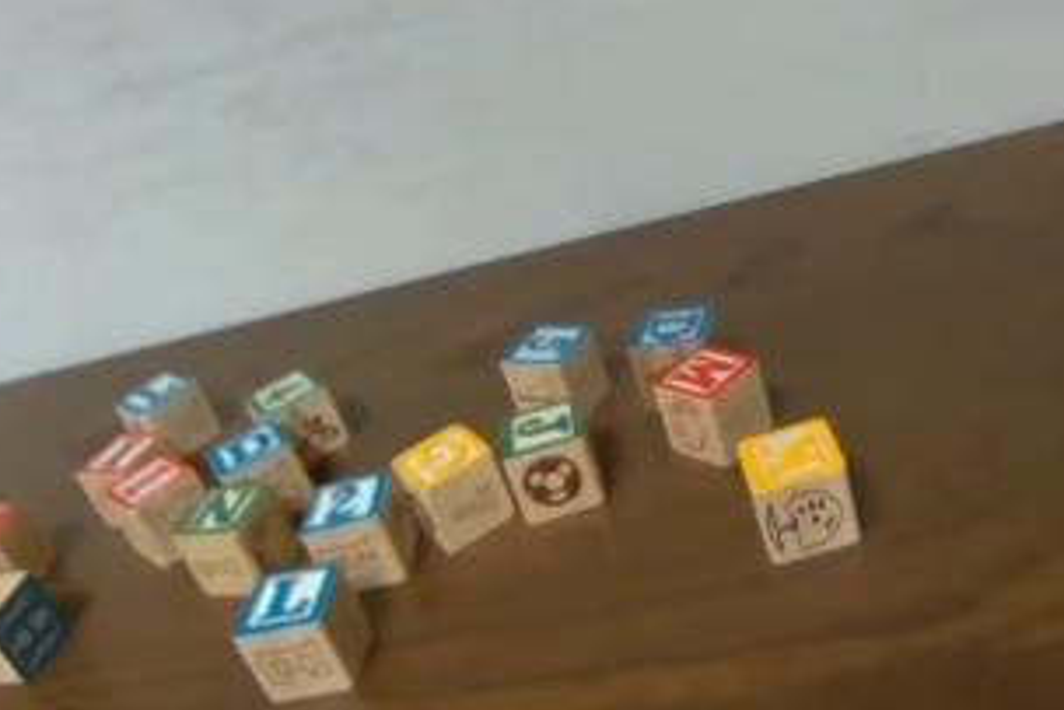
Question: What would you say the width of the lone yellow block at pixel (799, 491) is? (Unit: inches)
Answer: Something like 1.2 in.

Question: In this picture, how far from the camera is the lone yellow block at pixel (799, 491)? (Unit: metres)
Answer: About 0.354 m from the camera.

